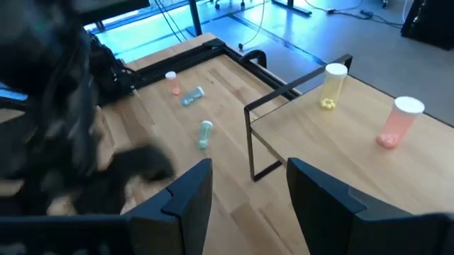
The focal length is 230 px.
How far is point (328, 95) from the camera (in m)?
0.321
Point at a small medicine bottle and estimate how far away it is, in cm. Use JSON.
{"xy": [336, 70], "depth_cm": 29.2}
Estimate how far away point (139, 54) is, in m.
2.580
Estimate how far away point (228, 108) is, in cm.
57.5
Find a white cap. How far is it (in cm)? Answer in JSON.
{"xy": [408, 105], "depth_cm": 23.6}
